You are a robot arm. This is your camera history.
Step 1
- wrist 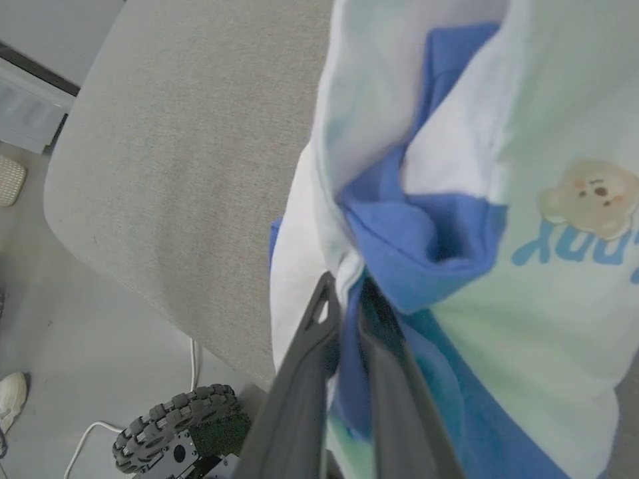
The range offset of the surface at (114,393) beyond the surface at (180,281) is 58.9 cm.
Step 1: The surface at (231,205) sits 27.3 cm from the camera.
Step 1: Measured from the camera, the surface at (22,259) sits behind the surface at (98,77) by 85.1 cm.
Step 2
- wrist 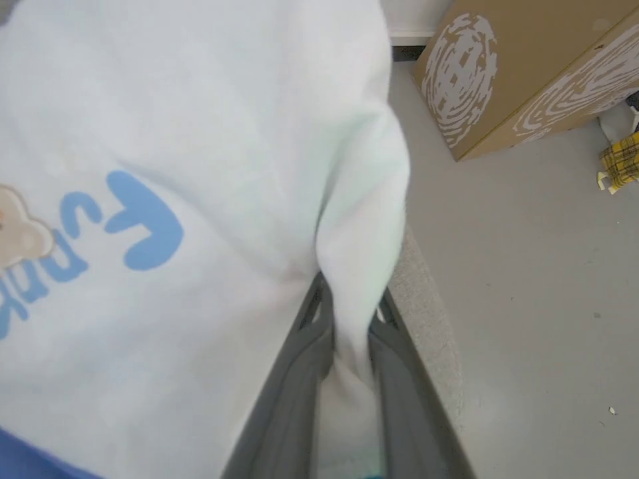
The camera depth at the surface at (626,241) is 64.5 cm.
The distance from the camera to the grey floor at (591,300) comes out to 58.3 cm.
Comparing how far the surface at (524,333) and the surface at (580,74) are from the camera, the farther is the surface at (524,333).
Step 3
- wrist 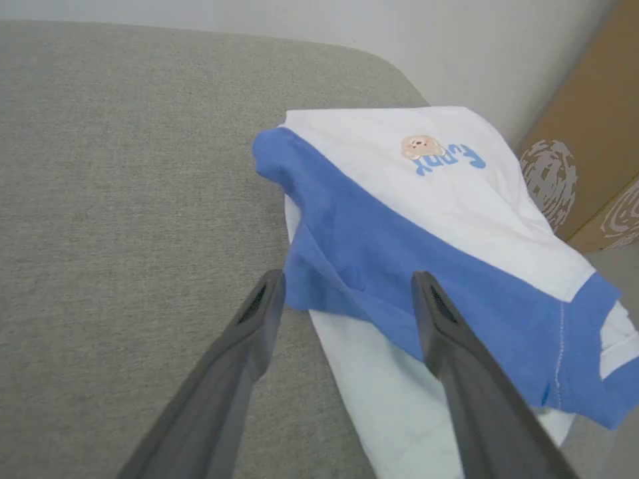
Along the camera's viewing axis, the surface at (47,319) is 14.0 cm out.
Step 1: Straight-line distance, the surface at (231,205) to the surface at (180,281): 8.3 cm.
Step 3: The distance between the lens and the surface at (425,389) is 12.7 cm.
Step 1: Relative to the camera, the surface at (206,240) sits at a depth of 28.3 cm.
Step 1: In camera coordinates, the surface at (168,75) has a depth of 36.5 cm.
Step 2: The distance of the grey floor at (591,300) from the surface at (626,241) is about 19.4 cm.
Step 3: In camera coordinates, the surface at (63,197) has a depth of 17.5 cm.
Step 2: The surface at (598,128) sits 73.1 cm from the camera.
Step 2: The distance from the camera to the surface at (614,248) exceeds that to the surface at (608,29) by 28.4 cm.
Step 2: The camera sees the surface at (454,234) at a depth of 57.2 cm.
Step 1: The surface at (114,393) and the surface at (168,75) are 85.7 cm apart.
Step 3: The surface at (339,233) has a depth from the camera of 15.4 cm.
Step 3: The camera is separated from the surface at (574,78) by 58.0 cm.
